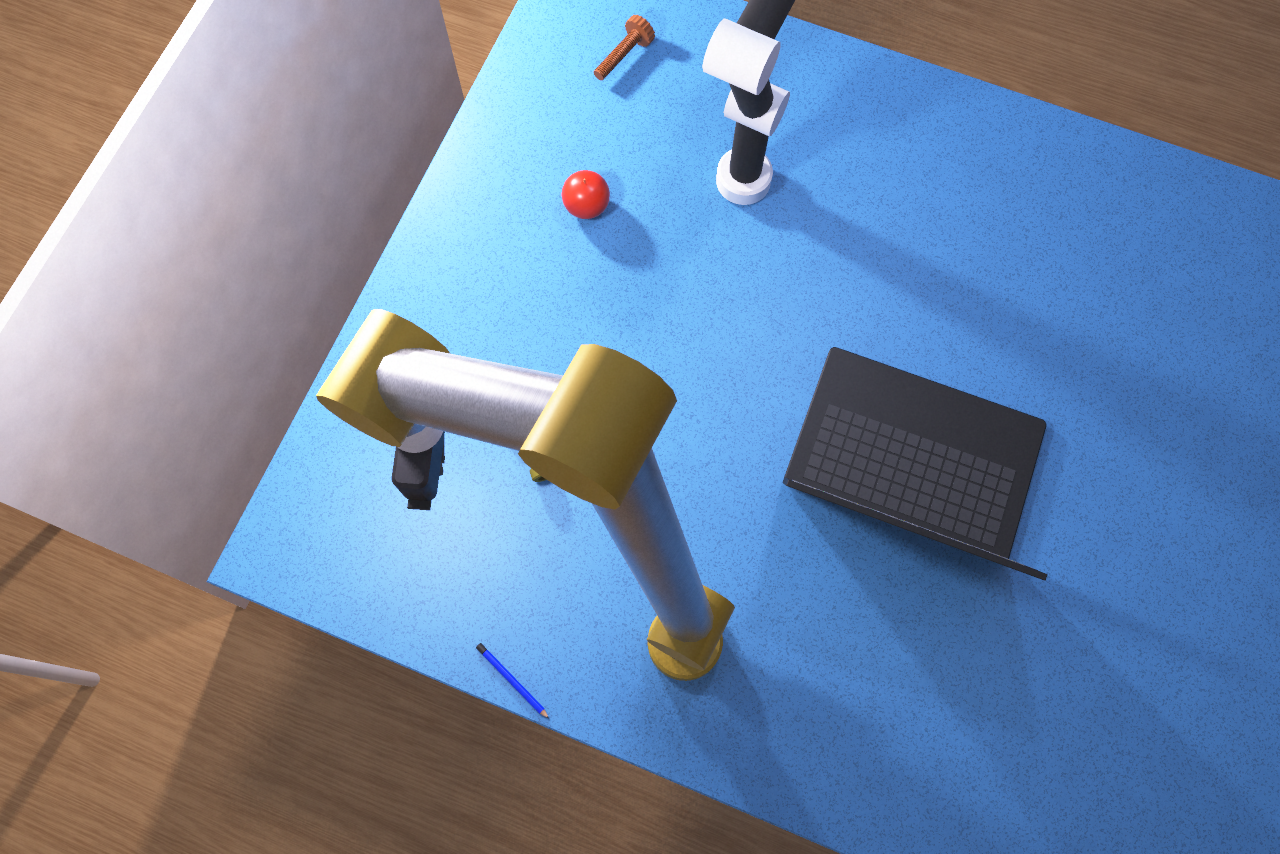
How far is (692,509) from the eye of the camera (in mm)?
1451

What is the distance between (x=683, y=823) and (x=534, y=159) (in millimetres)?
1294

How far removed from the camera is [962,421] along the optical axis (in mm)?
1477

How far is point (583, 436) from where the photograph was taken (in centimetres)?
64.7

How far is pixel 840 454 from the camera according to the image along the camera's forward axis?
1462 millimetres

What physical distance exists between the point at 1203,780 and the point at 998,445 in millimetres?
481

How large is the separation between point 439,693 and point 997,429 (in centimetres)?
126.0

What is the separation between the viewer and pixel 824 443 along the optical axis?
4.813ft

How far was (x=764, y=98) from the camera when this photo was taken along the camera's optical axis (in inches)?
52.21

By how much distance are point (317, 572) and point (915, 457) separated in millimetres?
809

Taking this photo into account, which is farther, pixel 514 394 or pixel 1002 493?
pixel 1002 493

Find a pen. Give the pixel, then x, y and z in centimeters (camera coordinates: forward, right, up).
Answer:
(512, 680), at (137.2, -16.1, -32.1)

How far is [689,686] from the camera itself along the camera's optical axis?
137.9 centimetres

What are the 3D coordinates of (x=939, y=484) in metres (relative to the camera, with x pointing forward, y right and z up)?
(1.449, 0.400, -0.077)

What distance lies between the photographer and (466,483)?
1461mm

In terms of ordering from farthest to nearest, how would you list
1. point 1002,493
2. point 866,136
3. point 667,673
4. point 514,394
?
point 866,136 > point 1002,493 > point 667,673 > point 514,394

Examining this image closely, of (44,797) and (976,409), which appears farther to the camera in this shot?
(44,797)

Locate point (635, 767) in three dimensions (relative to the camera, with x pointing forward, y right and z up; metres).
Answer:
(2.144, -0.009, -0.673)
